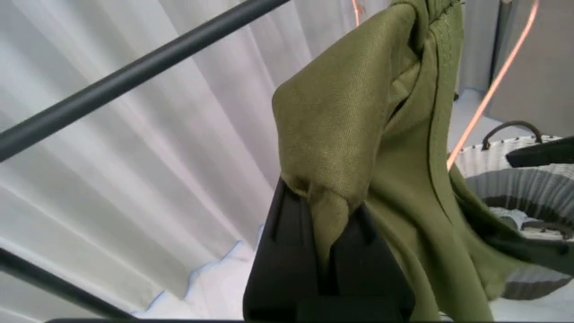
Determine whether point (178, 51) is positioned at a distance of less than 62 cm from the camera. yes
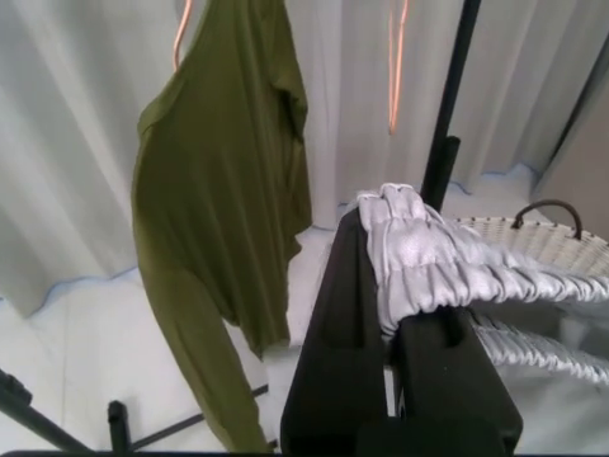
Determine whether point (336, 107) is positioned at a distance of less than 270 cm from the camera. yes
